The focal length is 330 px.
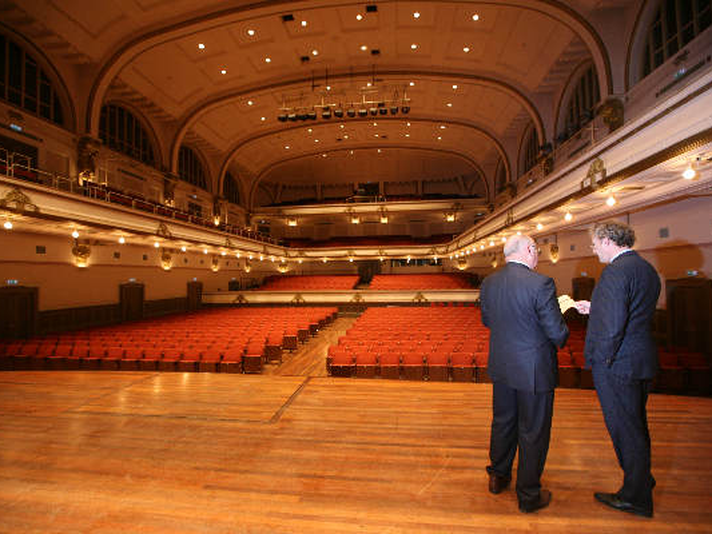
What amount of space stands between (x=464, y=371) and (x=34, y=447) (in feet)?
19.2

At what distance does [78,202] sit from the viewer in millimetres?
8509

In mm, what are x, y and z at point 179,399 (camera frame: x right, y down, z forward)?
(-1830, 1377, 3414)

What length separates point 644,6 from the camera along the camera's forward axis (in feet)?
30.4

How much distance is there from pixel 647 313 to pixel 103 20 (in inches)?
607

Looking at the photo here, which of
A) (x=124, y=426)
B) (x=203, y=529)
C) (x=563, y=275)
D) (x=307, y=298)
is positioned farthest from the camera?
(x=307, y=298)

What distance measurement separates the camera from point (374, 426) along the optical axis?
276cm

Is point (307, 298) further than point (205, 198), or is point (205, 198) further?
point (205, 198)

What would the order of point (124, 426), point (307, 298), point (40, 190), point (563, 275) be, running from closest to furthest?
point (124, 426), point (40, 190), point (563, 275), point (307, 298)

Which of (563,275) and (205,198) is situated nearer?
(563,275)

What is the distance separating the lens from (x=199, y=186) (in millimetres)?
20759

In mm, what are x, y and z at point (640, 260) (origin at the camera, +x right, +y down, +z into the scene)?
(1514, -32, 1794)

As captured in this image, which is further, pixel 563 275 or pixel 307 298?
pixel 307 298

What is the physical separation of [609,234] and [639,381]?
2.59ft

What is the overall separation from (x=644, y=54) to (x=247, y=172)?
74.2ft

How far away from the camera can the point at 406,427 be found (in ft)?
8.94

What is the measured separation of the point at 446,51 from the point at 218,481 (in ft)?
50.2

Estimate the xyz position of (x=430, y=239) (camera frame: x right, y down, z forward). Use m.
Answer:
(6.47, -2.38, 28.99)

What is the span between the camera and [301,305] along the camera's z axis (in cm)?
1696

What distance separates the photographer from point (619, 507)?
175 cm

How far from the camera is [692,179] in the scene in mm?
5569

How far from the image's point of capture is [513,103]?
52.1 feet

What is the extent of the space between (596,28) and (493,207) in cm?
1356
